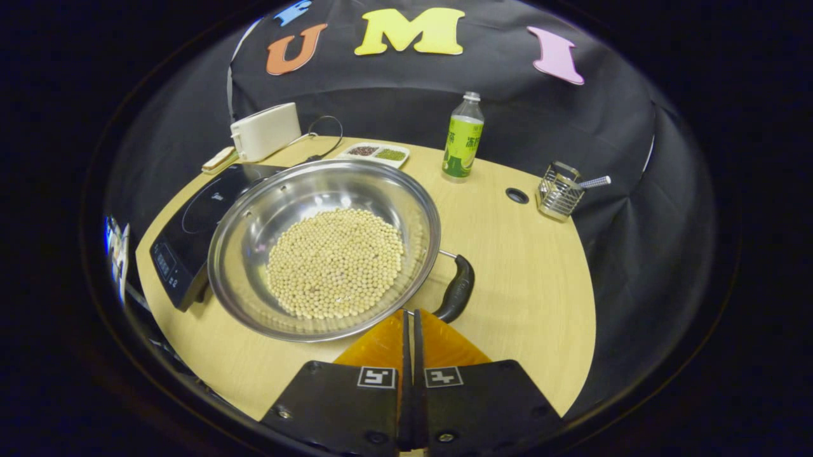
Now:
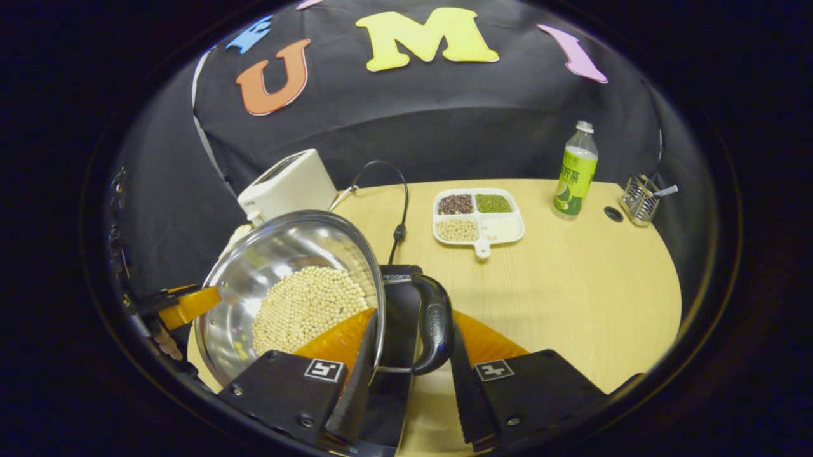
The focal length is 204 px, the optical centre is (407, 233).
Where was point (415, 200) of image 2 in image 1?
[341, 147]
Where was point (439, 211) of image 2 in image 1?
[348, 152]
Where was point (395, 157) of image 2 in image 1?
[353, 119]
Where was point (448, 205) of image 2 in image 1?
[358, 150]
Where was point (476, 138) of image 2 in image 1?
[420, 113]
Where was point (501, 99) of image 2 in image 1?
[450, 85]
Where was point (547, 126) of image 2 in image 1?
[491, 113]
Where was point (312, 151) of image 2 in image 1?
[292, 104]
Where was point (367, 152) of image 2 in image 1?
[335, 112]
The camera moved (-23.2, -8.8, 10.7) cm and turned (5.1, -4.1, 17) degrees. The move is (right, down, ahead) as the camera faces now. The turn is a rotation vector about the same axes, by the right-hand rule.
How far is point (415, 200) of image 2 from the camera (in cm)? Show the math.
Same point in image 1: (341, 147)
Lens distortion: too large to triangulate
Estimated depth ≈ 43.9 cm
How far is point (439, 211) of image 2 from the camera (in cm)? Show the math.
Same point in image 1: (348, 152)
Lens distortion: too large to triangulate
Estimated depth ≈ 38.2 cm
